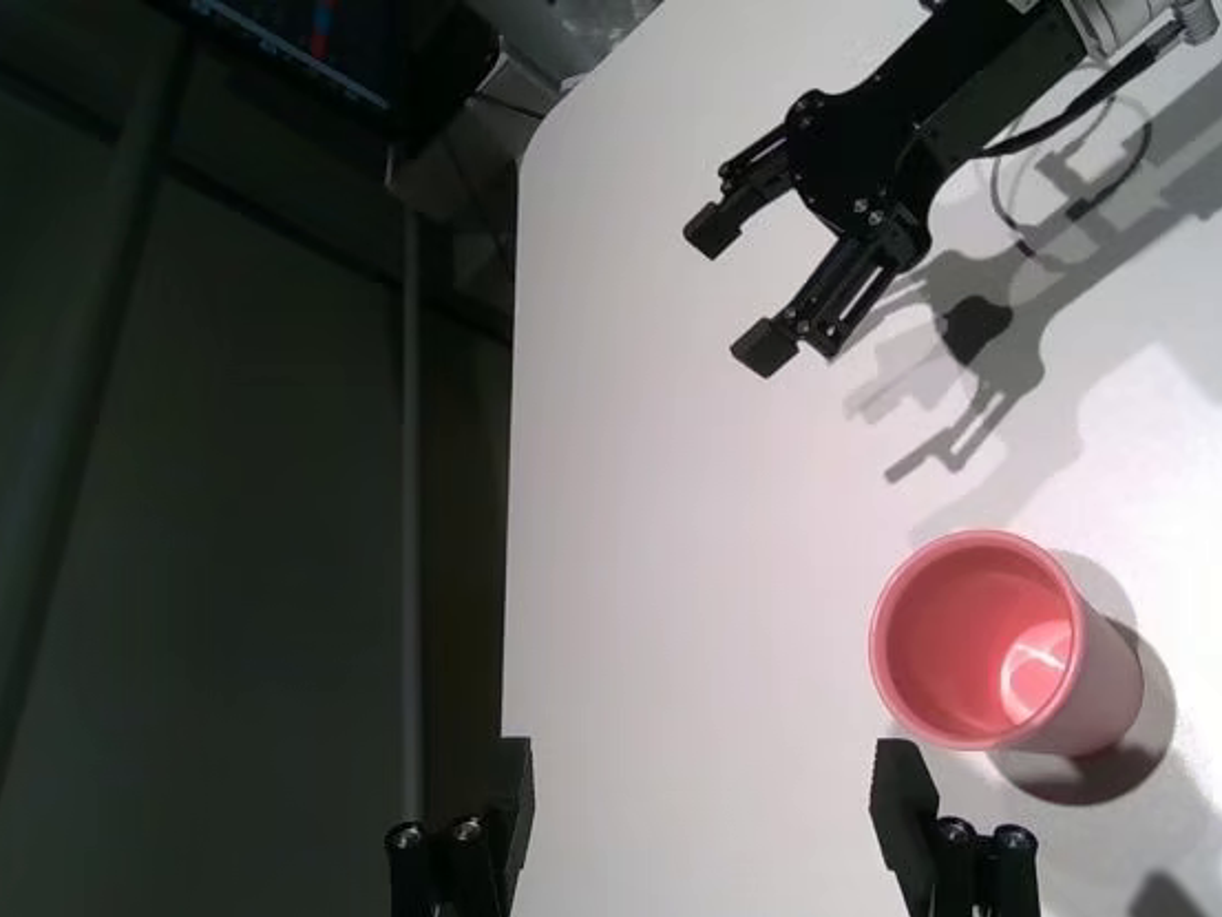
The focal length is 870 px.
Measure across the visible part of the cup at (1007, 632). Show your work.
Real span ~ 6.3 cm
Endpoints: (1000, 750), (1014, 534)
Span in the image = sqrt((1014 - 1000)**2 + (750 - 534)**2) = 216 px
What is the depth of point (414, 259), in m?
1.188
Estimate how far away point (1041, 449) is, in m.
0.348
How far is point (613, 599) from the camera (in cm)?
50.7
